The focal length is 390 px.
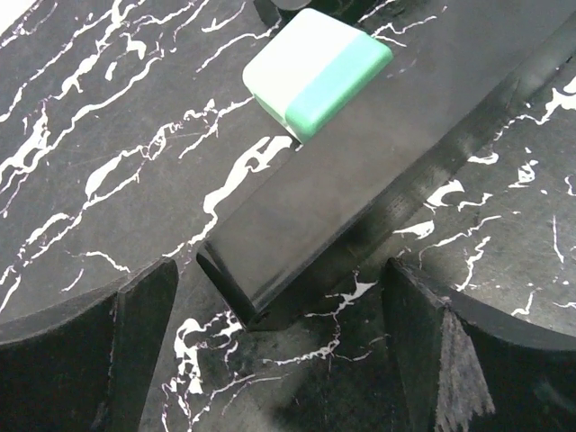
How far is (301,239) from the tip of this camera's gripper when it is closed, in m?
0.036

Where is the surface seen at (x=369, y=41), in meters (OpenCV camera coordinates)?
(0.028, -0.060, 0.133)

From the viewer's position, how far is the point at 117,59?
228mm

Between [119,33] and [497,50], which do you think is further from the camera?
[119,33]

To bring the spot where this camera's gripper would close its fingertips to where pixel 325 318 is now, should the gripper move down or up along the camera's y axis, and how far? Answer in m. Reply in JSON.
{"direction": "down", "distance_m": 0.022}

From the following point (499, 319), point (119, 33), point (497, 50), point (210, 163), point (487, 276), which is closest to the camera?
point (499, 319)

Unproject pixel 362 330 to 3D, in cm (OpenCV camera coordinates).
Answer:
(2.9, 4.5, 15.1)

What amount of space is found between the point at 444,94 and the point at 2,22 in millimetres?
303

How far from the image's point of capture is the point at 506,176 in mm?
150

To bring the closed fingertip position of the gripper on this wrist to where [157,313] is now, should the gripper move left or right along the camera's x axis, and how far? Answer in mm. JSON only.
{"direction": "left", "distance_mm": 39}

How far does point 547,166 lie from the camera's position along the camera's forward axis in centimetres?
14.6

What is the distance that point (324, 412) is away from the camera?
5.84 inches

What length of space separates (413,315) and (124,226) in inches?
5.86

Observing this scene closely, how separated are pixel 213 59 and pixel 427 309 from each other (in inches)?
6.68

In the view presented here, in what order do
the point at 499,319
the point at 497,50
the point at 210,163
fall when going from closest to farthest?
the point at 499,319
the point at 497,50
the point at 210,163

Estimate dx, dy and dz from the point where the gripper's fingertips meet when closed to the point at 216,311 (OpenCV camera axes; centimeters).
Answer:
(-2.8, 2.3, 2.2)

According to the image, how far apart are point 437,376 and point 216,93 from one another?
166 millimetres

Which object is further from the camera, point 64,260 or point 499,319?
point 64,260

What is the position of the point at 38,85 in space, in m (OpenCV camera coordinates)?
(-0.154, -0.080, 0.243)

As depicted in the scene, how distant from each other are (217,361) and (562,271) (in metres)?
0.138

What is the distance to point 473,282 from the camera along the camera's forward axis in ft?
0.472

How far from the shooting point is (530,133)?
15.1cm

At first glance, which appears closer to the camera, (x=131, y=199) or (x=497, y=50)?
(x=497, y=50)

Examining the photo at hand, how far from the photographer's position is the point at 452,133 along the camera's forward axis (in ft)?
0.375

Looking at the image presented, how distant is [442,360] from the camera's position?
88mm

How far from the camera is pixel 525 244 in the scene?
5.58 inches
